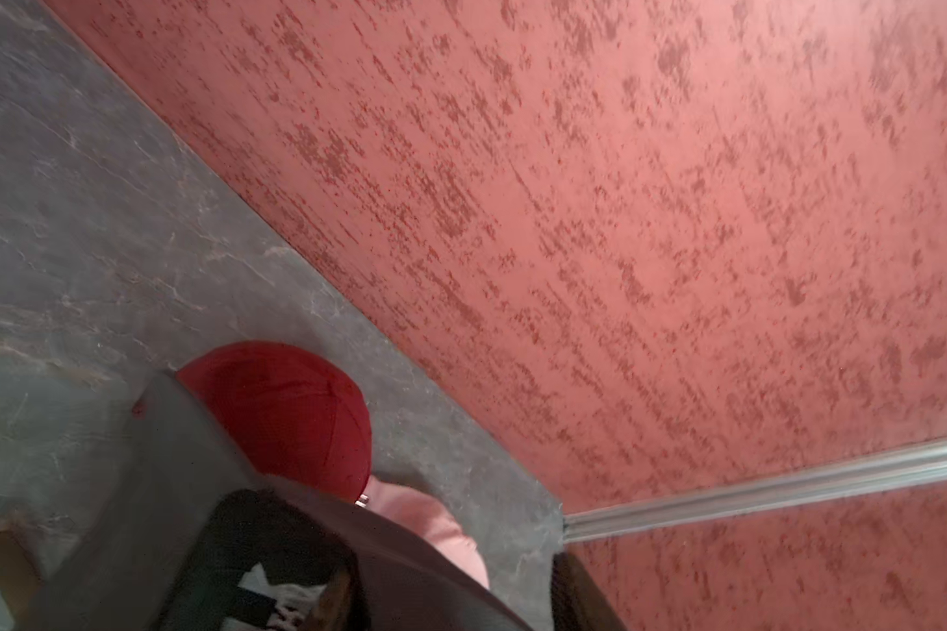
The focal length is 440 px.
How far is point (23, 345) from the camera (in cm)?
30.8
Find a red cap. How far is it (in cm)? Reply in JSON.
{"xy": [280, 398], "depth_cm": 33.8}
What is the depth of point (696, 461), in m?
0.702
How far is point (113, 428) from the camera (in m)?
0.335
